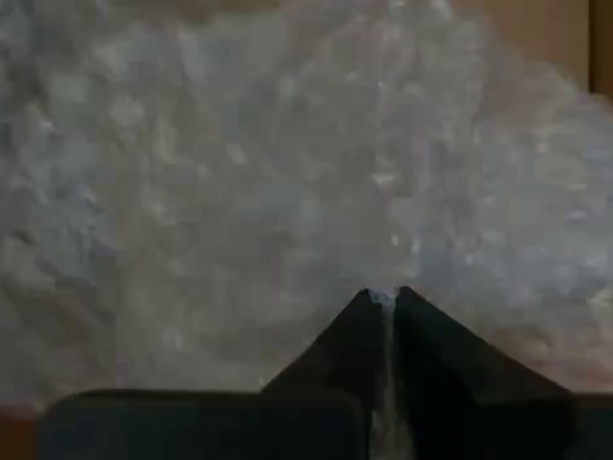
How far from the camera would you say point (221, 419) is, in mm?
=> About 35 mm.
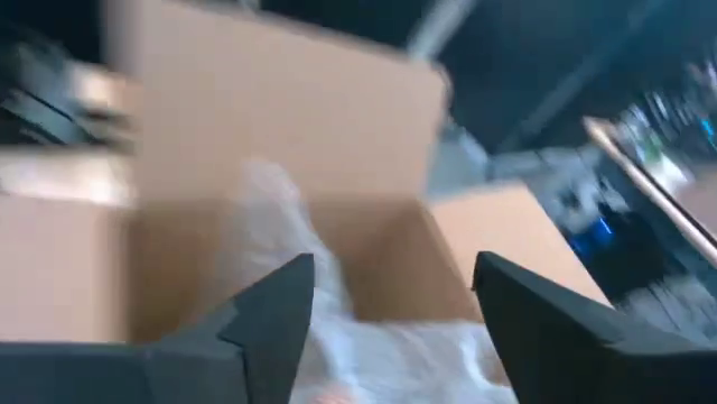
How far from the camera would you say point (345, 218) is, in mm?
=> About 373 mm.
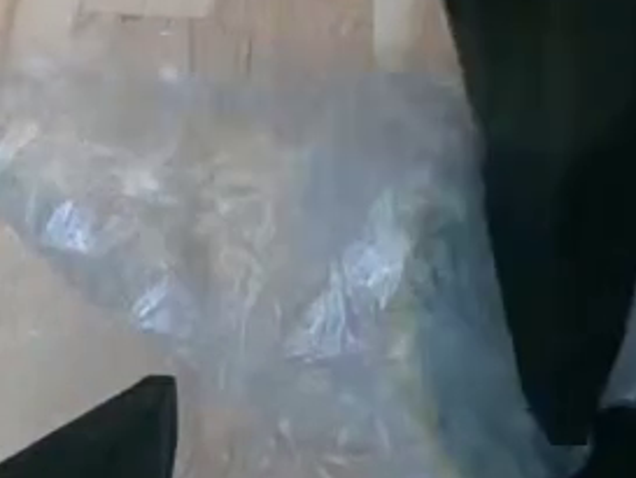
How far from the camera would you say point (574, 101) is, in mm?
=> About 70 mm.
